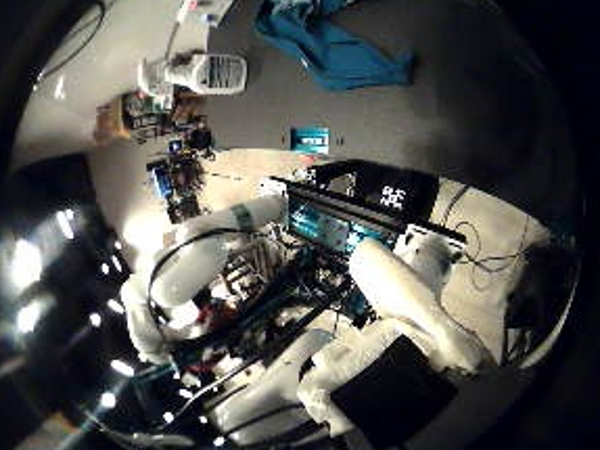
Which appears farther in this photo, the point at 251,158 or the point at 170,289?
the point at 251,158

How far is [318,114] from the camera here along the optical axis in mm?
237

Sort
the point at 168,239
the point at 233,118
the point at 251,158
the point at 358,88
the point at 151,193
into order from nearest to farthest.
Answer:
1. the point at 358,88
2. the point at 233,118
3. the point at 251,158
4. the point at 151,193
5. the point at 168,239

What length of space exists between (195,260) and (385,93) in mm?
435

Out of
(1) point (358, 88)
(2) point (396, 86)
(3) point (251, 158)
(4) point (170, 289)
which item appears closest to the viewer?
(2) point (396, 86)

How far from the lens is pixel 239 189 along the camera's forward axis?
89.01 inches

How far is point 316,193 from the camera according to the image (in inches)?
16.36

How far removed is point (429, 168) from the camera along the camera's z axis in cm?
16.3

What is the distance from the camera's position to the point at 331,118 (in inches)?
8.89

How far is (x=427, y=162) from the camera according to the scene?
161 mm

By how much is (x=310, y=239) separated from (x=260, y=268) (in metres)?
2.58

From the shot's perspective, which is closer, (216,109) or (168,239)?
(216,109)

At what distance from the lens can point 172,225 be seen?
436.2cm

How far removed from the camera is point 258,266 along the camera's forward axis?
286.5 cm

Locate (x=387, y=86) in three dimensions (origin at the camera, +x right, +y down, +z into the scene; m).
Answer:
(0.122, -0.184, 0.148)

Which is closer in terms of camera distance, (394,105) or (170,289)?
(394,105)

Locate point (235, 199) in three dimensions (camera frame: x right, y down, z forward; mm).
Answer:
(-1088, -412, 2507)

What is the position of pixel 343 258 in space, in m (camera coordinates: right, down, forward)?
(0.123, 0.095, 0.432)

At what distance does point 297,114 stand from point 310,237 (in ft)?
1.12

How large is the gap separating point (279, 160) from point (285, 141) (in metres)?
1.25

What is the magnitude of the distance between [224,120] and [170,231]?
18.687 ft

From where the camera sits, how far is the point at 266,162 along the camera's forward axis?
5.269 feet

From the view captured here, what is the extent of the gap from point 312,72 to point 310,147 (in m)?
0.14
